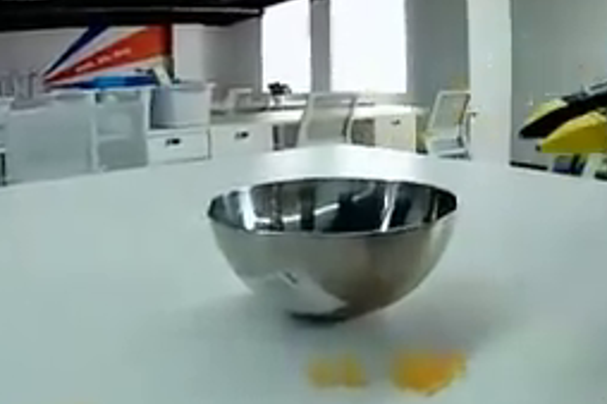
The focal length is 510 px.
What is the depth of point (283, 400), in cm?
27.9
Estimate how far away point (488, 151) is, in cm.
489.5
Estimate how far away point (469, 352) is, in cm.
33.0
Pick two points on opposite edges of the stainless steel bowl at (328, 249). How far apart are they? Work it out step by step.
Real size ~ 15.6 cm
Edges: (221, 249), (443, 249)
Size in the image = 443 - 221 = 222 px
